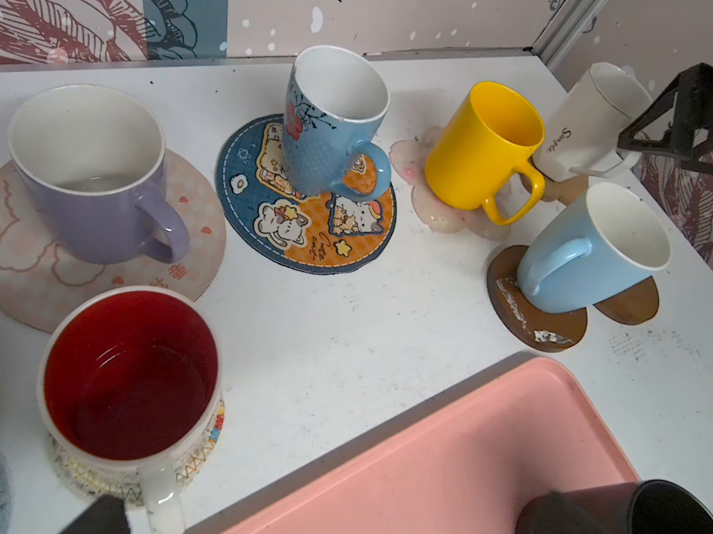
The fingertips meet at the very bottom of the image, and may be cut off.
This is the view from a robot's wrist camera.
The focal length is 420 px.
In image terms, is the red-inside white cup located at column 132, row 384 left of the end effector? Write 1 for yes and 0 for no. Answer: 1
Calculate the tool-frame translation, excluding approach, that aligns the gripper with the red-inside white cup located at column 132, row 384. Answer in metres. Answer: The gripper should go 0.127 m to the left and 0.099 m down.
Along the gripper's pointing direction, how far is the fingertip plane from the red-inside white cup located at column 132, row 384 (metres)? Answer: Close to 0.153 m.
